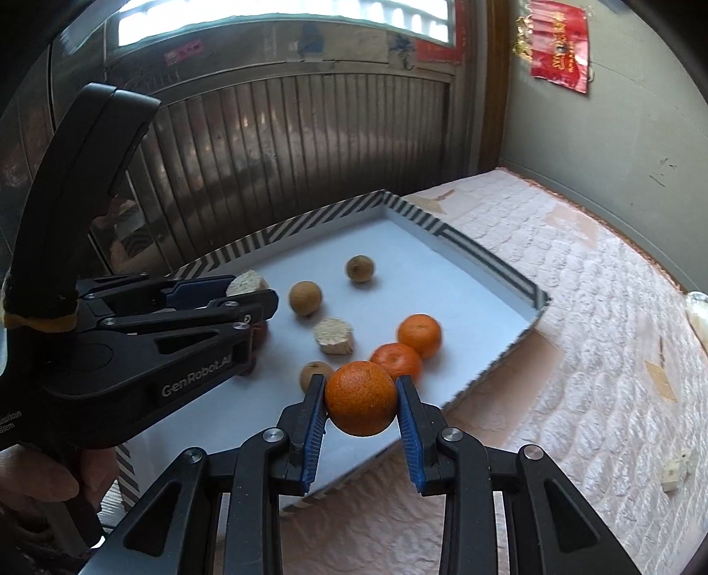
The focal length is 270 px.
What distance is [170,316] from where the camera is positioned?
9.0cm

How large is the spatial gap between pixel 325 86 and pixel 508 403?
1.459ft

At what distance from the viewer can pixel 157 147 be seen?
0.683 ft

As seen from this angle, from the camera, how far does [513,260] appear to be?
26.6 centimetres

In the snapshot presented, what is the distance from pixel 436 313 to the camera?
21.4 centimetres

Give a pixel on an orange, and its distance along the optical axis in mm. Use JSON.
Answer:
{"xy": [361, 397], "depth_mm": 100}

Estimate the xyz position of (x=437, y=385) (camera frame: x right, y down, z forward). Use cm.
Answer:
(5.5, 4.8, 17.2)

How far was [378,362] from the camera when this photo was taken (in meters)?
0.16

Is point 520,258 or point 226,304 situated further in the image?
point 520,258

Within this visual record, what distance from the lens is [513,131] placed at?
21.27 inches

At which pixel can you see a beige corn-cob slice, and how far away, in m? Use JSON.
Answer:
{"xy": [246, 283], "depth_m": 0.168}

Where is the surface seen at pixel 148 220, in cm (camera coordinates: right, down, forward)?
(-25.6, -11.5, 24.9)

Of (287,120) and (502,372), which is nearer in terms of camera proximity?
(502,372)

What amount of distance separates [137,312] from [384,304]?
0.18m

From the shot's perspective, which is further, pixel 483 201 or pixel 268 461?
pixel 483 201

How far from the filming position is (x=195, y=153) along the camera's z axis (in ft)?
0.81

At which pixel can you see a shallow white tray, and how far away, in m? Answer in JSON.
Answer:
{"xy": [412, 239], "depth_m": 0.286}

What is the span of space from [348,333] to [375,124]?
1.330 feet

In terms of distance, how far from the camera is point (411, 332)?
0.17 m

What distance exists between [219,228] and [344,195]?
0.743 feet
